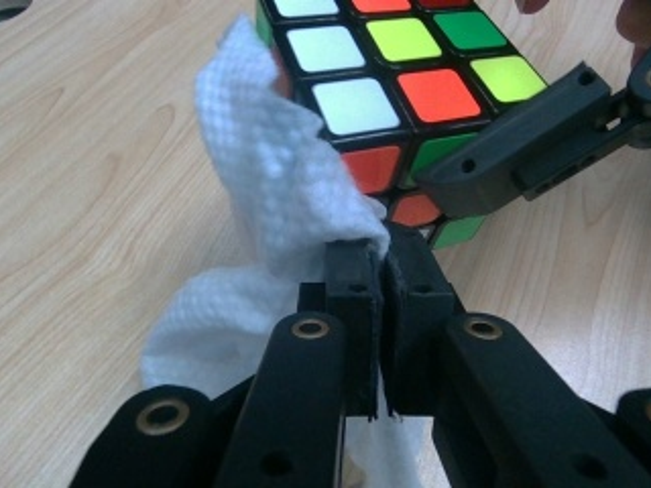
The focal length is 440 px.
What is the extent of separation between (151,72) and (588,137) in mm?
245

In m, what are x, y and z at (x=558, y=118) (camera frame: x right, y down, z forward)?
(0.044, -0.024, 0.083)

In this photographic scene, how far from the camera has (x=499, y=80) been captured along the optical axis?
0.095 m

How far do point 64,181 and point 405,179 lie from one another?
0.631 feet

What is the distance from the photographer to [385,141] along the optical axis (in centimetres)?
8.5

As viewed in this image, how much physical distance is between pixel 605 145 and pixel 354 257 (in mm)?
55

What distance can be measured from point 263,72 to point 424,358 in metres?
0.062

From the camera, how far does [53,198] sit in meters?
0.212

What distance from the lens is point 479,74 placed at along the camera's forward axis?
0.096 m

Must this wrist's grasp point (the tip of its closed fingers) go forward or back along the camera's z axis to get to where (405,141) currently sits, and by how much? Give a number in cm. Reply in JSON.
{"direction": "back", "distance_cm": 2.7}

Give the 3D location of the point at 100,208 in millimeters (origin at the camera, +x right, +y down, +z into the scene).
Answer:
(-106, -17, 208)

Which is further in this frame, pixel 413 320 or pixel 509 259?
pixel 509 259

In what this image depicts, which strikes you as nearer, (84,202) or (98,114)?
(84,202)

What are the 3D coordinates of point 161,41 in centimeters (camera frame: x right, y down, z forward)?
(-10.2, -12.6, 27.4)

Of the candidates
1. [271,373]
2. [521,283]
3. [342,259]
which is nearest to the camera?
[271,373]

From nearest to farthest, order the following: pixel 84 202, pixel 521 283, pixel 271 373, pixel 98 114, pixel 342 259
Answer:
pixel 271 373
pixel 342 259
pixel 521 283
pixel 84 202
pixel 98 114

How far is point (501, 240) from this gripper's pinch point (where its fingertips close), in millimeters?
111

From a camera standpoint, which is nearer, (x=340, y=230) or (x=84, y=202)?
(x=340, y=230)

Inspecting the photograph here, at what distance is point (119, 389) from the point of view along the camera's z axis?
0.165m

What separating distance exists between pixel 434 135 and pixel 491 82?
2.1 centimetres

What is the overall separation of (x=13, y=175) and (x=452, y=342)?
9.30 inches

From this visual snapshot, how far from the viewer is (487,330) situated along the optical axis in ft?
0.230

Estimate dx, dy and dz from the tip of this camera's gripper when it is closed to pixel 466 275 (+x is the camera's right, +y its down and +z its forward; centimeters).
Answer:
(5.1, 0.6, 7.8)

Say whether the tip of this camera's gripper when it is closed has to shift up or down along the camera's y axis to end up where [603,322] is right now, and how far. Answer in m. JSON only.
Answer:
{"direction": "down", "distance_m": 0.025}

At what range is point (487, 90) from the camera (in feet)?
0.305

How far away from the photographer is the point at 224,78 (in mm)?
90

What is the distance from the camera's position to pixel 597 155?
89 millimetres
